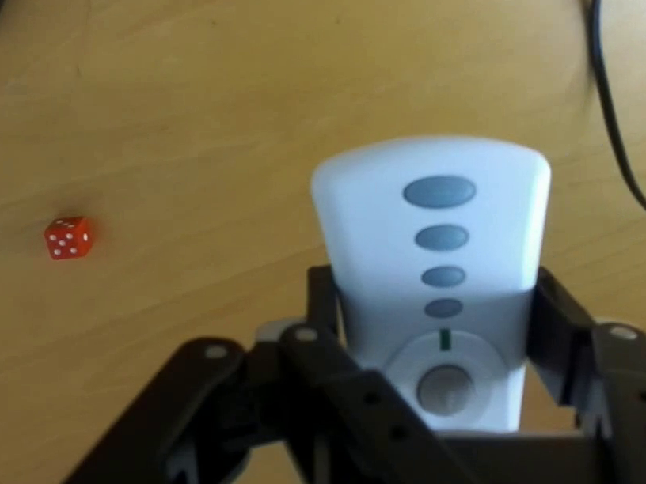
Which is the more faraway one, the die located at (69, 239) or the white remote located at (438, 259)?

The die

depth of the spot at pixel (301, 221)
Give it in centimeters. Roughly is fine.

~29 cm

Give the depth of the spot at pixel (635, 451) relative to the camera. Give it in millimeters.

~82 mm

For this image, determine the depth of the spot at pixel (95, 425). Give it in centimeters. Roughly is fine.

~34 cm

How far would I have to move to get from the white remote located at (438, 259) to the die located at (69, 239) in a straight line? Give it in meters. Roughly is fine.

~0.19 m

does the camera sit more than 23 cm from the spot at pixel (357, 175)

No

